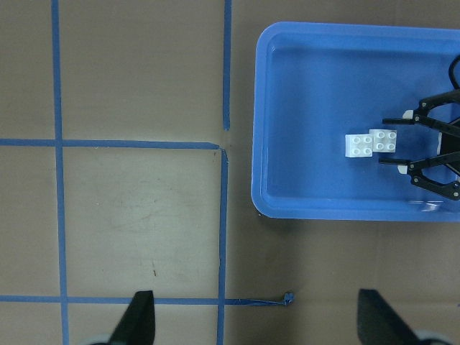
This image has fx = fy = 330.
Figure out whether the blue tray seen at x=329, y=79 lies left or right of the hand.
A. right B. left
A.
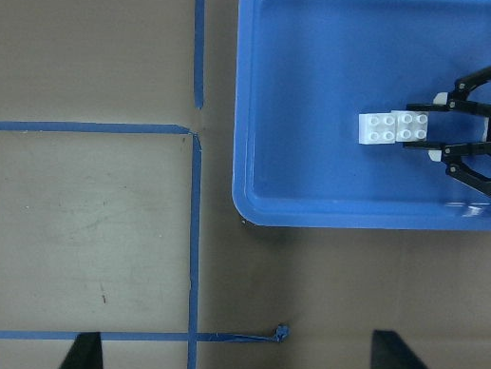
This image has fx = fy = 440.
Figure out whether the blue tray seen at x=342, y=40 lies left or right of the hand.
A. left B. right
B.
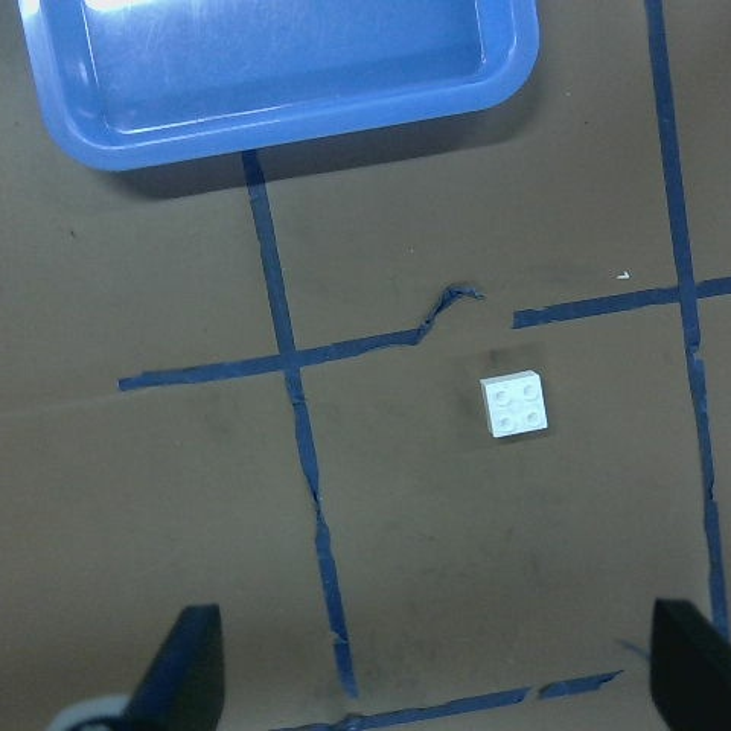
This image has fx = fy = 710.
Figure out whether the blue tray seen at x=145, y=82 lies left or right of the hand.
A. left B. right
A.
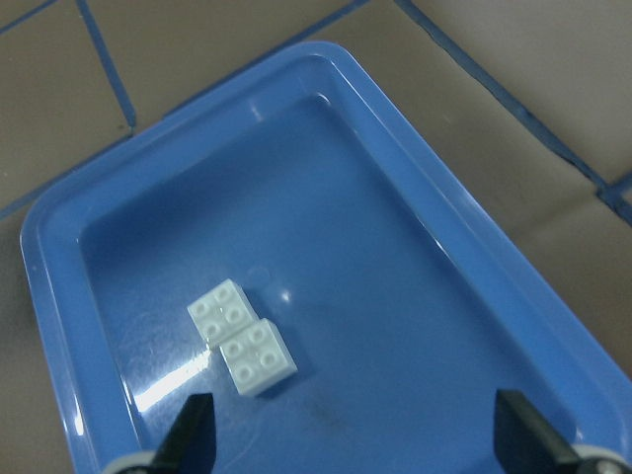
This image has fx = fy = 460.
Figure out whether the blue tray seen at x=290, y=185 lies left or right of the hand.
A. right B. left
B.
